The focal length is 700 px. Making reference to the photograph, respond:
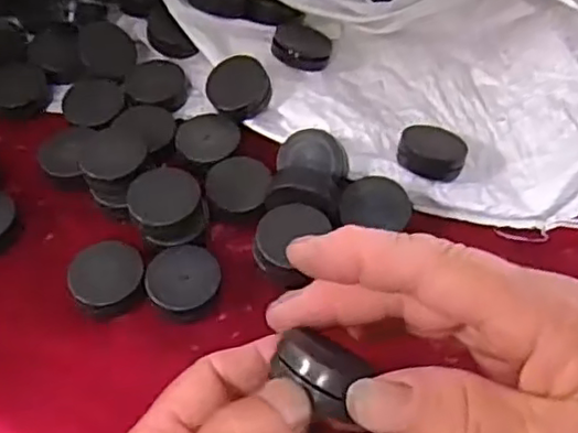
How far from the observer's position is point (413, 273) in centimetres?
19.6

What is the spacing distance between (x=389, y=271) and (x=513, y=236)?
157mm

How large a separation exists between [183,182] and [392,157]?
4.17 inches

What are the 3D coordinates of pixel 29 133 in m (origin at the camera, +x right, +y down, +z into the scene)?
(-0.135, -0.043, 0.365)

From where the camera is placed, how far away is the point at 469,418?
187 mm

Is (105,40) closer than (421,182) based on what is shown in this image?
No

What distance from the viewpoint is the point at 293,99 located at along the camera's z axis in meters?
0.366

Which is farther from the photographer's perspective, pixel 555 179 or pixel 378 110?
pixel 378 110

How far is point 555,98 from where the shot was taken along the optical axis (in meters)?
0.359

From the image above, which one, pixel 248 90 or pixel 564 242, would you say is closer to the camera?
pixel 564 242

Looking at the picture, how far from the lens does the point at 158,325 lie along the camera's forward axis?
0.304 m

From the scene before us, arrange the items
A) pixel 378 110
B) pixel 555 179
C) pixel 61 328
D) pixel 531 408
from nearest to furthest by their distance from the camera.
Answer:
1. pixel 531 408
2. pixel 61 328
3. pixel 555 179
4. pixel 378 110

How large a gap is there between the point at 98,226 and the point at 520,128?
22.1 centimetres

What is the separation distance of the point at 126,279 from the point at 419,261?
0.520 ft

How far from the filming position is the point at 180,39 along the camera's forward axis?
0.391 meters

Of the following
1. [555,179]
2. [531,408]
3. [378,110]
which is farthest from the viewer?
[378,110]

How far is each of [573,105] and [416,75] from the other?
88 millimetres

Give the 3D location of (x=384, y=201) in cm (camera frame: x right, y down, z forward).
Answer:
(4.4, -0.7, 32.3)

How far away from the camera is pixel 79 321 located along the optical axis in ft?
1.002

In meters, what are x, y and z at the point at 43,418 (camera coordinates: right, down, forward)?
(-0.101, 0.083, 0.289)

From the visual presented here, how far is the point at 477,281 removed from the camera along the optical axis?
192 mm

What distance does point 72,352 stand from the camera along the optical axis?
0.299 meters

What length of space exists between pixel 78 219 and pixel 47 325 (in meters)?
0.055
